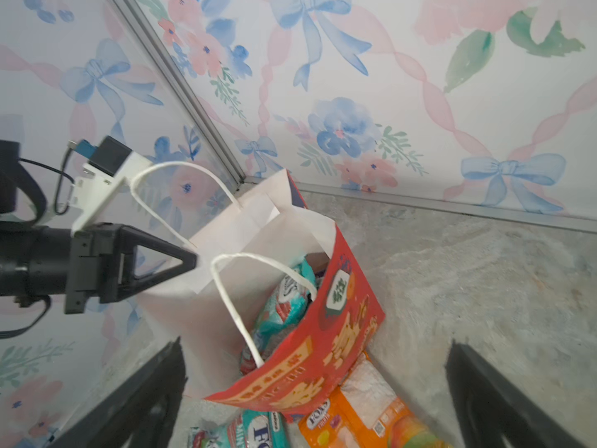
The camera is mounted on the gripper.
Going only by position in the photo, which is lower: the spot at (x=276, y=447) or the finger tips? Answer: The spot at (x=276, y=447).
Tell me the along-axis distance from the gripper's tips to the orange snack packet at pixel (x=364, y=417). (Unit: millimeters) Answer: 136 millimeters.
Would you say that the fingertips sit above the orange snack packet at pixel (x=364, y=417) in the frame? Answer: Yes.
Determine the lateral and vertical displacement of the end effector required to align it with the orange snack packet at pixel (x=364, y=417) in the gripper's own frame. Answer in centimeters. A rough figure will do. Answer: 6 centimeters right, 30 centimeters down.
